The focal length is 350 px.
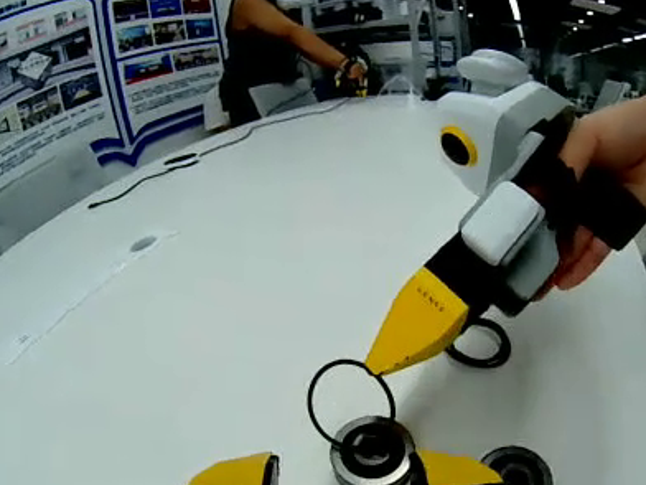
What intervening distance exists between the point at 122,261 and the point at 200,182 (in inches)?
11.36

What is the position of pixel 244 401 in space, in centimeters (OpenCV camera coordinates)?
(-5.1, 9.9, 20.0)

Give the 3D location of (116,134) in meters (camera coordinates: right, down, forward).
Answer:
(-1.325, -0.742, 1.899)

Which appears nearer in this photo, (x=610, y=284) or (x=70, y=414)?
(x=70, y=414)

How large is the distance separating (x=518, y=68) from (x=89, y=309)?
1.453ft

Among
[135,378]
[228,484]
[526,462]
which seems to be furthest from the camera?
[135,378]

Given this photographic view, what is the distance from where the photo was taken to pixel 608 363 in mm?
172

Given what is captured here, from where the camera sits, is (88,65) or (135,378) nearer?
(135,378)

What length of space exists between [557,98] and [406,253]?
0.206 meters

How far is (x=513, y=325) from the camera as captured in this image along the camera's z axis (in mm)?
224

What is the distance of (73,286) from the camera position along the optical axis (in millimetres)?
379

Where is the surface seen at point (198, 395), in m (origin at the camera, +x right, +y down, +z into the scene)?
(-0.086, 0.100, 0.209)

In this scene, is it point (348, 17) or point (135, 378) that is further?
point (348, 17)

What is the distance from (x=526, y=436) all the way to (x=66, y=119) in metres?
2.326

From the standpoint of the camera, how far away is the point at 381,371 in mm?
134

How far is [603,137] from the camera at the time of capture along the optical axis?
5.05 inches

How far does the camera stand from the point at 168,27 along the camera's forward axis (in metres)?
1.952

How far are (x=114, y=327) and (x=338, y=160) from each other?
473 mm

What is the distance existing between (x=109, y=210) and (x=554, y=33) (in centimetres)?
643.1

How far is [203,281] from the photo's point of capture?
0.333m

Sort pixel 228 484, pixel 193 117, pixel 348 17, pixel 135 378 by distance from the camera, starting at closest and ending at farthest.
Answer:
pixel 228 484, pixel 135 378, pixel 348 17, pixel 193 117

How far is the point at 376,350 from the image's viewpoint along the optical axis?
5.40 inches

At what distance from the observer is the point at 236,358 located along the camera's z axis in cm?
23.6
